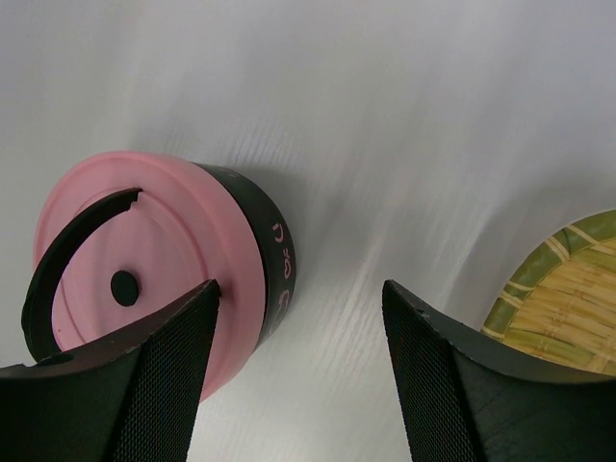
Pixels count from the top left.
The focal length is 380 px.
Prompt: Which one is closer to the lens, the surface at 111,338 or the surface at 112,322, in this image?
Response: The surface at 111,338.

Prompt: What distance is the lunch box seen at 274,261 from the camera at (cm)? Round it.
Response: 18 centimetres.

Prompt: Does the surface at 420,251 lie beyond 10 centimetres of the camera?
Response: Yes.

Prompt: Of the surface at 395,292 and the surface at 445,146, which has the smaller depth?
Response: The surface at 395,292.

Prompt: Tell me the distance from the viewpoint to the surface at 64,339. In cm, please. Round it.
Response: 19 centimetres.

